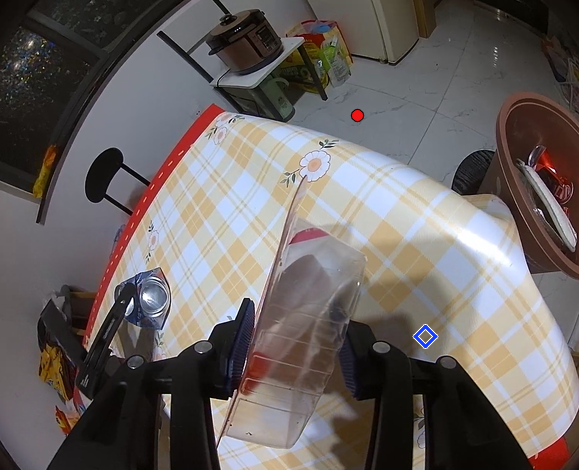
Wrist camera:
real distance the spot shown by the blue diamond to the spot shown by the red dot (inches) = 46.3
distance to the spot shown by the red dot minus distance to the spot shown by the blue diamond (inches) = 36.3
